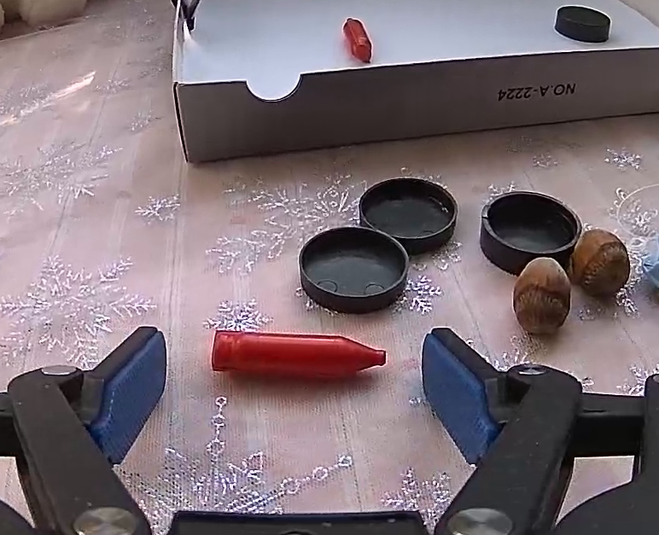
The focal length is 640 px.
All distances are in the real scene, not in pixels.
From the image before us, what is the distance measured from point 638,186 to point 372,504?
165mm

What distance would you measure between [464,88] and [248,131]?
88mm

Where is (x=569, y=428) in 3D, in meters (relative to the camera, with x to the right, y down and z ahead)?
(0.035, 0.024, 0.086)

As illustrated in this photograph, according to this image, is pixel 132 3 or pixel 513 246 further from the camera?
pixel 132 3

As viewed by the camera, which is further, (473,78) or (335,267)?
(473,78)

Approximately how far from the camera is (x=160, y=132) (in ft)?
0.881

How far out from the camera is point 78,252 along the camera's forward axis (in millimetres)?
208

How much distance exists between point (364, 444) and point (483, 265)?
76 mm

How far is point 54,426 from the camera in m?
0.082

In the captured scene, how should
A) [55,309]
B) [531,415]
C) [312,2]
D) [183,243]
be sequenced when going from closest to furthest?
[531,415], [55,309], [183,243], [312,2]

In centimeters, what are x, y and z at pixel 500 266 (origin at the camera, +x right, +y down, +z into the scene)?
(5.5, 0.0, 20.1)

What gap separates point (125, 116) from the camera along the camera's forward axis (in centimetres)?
28.3

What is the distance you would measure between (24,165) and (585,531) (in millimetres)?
261

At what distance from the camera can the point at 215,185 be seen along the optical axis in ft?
0.783

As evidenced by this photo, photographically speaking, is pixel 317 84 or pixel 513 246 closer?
pixel 513 246

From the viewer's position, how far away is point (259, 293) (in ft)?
0.639

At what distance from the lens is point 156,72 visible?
1.038 ft

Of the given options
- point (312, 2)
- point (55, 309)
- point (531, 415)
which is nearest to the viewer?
point (531, 415)

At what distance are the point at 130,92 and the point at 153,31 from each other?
87 millimetres

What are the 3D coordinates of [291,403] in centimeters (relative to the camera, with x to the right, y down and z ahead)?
(-1.0, 3.6, 16.5)

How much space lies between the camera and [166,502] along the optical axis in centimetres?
14.3

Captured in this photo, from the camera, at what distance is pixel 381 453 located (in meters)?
0.154

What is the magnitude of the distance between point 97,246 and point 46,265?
0.020 metres
